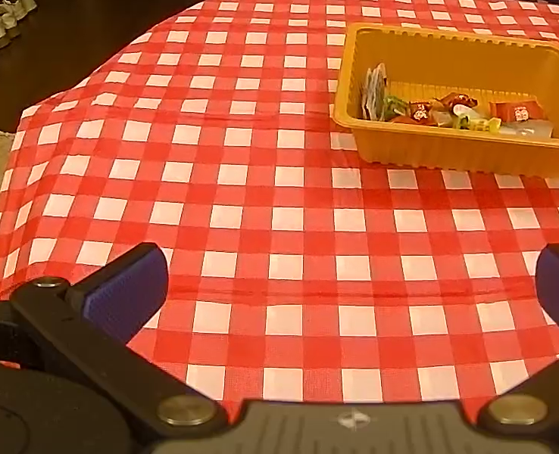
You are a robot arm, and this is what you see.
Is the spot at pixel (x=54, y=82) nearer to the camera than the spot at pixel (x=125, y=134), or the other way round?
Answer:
the spot at pixel (x=125, y=134)
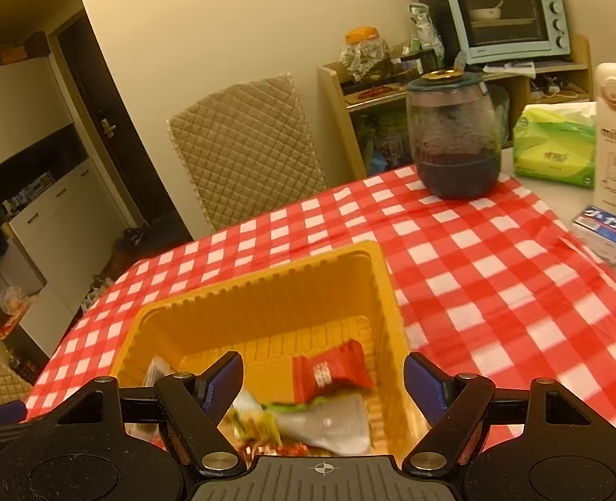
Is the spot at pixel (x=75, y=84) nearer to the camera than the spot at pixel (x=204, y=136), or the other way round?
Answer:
the spot at pixel (x=204, y=136)
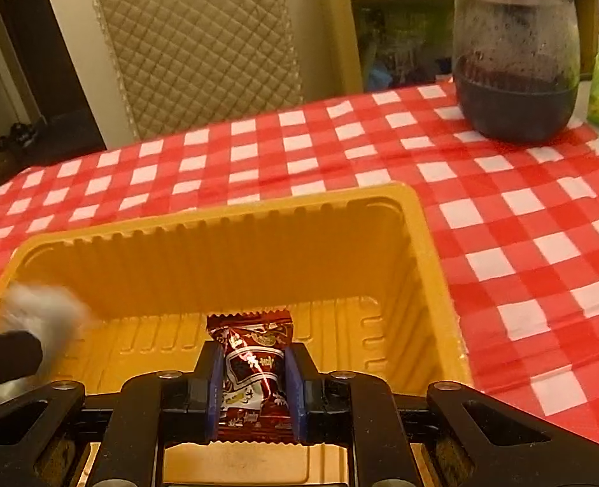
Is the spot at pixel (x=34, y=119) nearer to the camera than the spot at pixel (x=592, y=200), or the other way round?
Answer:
the spot at pixel (x=592, y=200)
